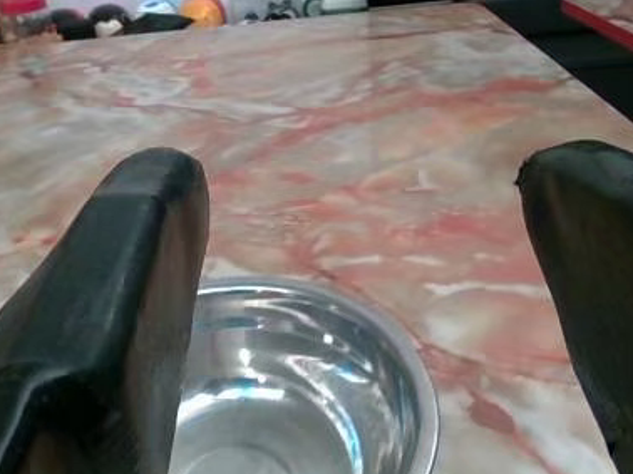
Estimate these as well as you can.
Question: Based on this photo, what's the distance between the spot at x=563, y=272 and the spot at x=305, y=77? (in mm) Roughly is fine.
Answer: 615

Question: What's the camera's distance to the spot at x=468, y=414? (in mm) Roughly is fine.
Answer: 274

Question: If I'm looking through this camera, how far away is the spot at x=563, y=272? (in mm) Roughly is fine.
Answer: 93

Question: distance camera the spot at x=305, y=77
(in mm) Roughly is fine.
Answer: 683

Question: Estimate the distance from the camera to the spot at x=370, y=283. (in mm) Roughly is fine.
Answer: 360

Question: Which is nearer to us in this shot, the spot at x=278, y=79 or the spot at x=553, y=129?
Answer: spot at x=553, y=129

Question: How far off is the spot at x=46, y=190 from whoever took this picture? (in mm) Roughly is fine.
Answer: 486

